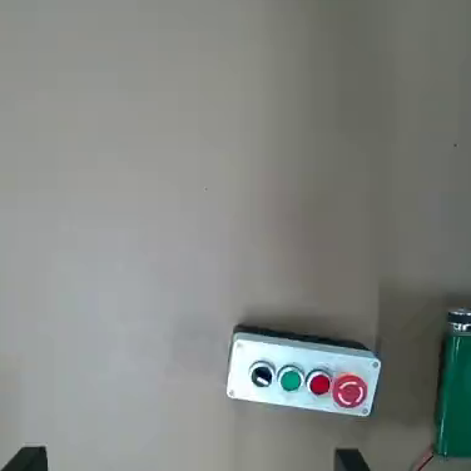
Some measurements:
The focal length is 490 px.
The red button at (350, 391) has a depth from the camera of 543 mm.
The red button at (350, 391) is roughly 38 mm across.
